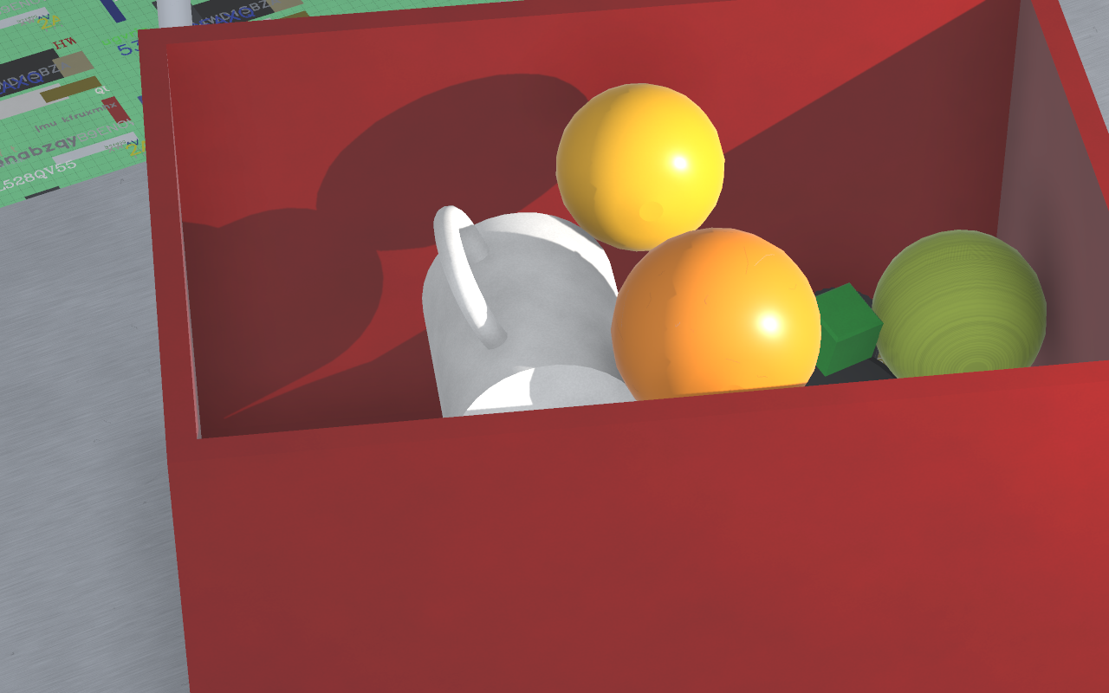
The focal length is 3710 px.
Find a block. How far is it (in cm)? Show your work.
Location: (846, 329)
Edge pixels: (827, 292), (857, 362)
Span in the image = √((857 - 827)² + (362 - 292)²) = 76 px
Physical span ≈ 3.2 cm
Depth = focal length · physical span / span in the image = 3710 · 3.2 / 76 = 156.2 cm
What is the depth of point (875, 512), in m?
1.40
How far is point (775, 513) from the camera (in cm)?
139.0
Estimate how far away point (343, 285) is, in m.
1.62
